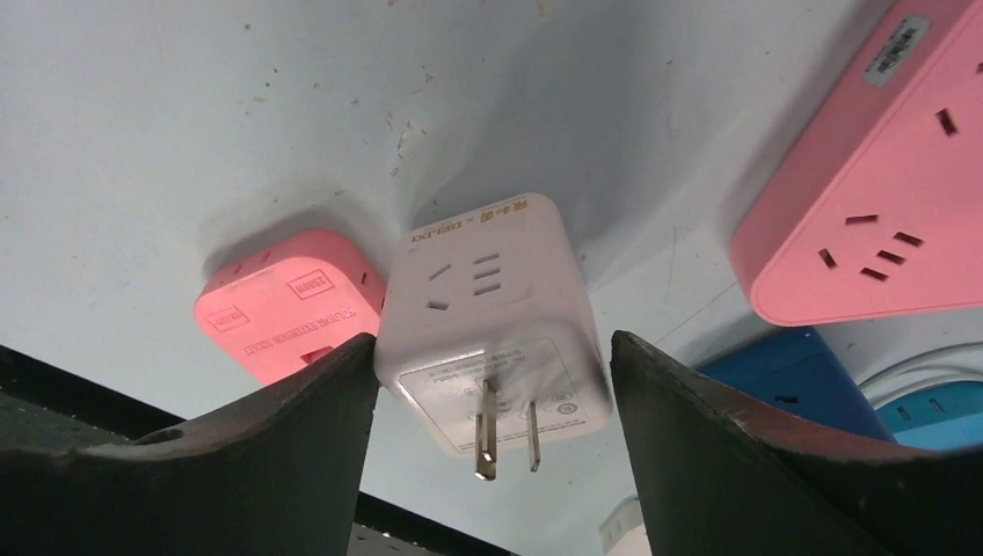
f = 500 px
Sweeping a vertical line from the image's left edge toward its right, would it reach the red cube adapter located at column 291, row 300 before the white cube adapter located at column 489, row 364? yes
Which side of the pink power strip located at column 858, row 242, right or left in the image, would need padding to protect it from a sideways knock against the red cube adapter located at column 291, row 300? left
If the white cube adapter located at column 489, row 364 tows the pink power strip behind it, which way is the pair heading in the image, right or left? left
